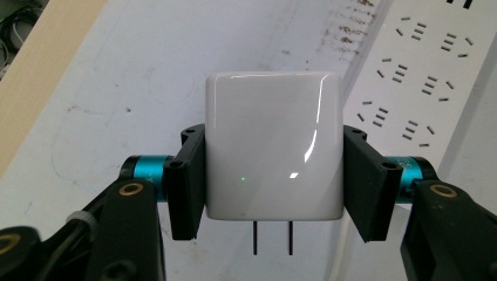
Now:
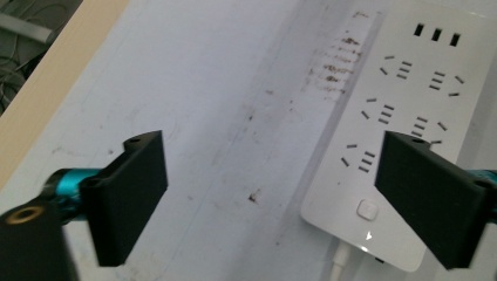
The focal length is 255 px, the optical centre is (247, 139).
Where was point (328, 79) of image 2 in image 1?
[343, 40]
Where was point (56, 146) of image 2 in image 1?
[72, 105]
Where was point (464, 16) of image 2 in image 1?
out of view
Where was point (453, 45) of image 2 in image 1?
[466, 7]
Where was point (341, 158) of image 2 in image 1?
[357, 114]
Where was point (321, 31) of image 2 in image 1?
out of view
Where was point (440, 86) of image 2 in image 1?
[450, 47]
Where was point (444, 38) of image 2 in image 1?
[459, 0]
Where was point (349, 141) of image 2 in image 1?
[365, 98]
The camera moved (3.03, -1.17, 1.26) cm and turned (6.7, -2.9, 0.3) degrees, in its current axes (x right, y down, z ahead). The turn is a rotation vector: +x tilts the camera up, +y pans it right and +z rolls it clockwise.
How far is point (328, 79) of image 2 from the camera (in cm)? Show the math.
Match in image 1: (343, 40)
Lens distortion: small
With the camera's turn undone = (343, 40) rotated by (-6.7, 2.9, -0.3) degrees = (354, 71)
Disparity in x = 354 − 328 = 26 px
Pixels from centre = 354 − 247 = 107 px
Depth = (focal length × move right − pixels from centre × move ahead) ÷ disparity = (255 × 3.03 − 107 × 1.26) ÷ 26 = (772.65 − 134.82) ÷ 26 = 637.83 ÷ 26 = 24.5 cm
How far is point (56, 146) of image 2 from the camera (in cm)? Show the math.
Match in image 1: (72, 105)
Lens distortion: small
With the camera's turn undone = (72, 105) rotated by (-6.7, 2.9, -0.3) degrees = (92, 136)
Disparity in x = 92 − 56 = 36 px
Pixels from centre = 92 − 247 = -155 px
Depth = (focal length × move right − pixels from centre × move ahead) ÷ disparity = (255 × 3.03 − (-155) × 1.26) ÷ 36 = (772.65 − (-195.3)) ÷ 36 = 967.95 ÷ 36 = 26.9 cm
